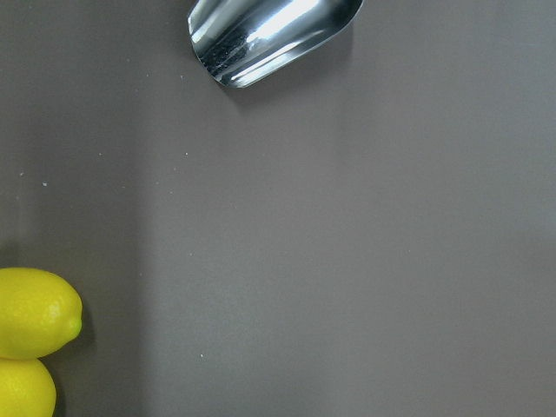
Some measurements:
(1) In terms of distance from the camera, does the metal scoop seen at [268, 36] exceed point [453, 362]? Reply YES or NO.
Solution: NO.
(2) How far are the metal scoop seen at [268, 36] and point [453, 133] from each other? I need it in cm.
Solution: 18.4
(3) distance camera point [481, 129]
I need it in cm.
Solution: 36.3
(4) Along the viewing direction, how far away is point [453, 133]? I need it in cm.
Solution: 36.1
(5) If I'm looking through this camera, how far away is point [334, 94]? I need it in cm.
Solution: 34.6
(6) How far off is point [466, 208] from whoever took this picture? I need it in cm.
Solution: 37.1
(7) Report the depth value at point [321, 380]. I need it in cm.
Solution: 37.8
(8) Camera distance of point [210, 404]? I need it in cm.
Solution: 37.0
